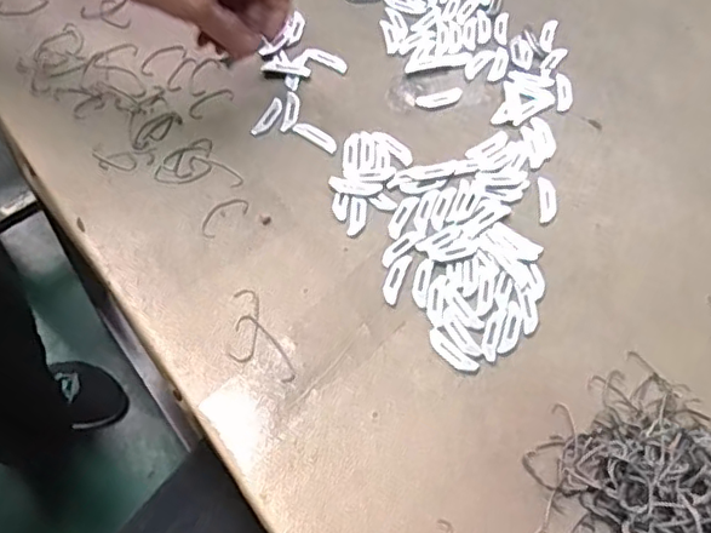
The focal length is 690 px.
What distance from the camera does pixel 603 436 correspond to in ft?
1.297

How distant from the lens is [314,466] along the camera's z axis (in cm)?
38.2

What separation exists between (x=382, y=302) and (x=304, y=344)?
0.184 ft

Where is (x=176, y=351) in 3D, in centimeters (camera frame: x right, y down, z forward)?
(-10.5, 5.0, 40.4)

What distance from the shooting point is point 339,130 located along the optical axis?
494 mm

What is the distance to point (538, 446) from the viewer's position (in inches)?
15.66

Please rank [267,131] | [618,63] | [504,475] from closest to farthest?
[504,475] → [267,131] → [618,63]

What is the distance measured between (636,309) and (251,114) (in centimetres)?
29.2

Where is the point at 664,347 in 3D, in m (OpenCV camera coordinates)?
(0.191, 0.050, 0.437)

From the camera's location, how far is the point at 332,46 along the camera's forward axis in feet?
1.741

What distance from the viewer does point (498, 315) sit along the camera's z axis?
0.435 meters

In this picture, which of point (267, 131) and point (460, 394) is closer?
point (460, 394)

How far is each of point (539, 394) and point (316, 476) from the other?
0.140m

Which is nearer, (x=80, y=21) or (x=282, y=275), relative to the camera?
(x=282, y=275)

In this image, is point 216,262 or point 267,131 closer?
point 216,262

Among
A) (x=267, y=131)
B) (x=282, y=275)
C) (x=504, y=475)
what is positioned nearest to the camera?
(x=504, y=475)

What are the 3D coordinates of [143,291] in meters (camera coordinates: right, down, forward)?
(-0.130, 0.015, 0.420)

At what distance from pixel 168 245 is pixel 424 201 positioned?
17.1 centimetres

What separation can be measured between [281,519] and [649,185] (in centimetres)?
33.6

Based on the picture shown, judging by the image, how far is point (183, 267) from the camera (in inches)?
17.03

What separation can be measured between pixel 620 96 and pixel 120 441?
96.2 centimetres

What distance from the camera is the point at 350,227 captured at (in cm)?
45.6

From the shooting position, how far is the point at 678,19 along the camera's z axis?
1.902 feet
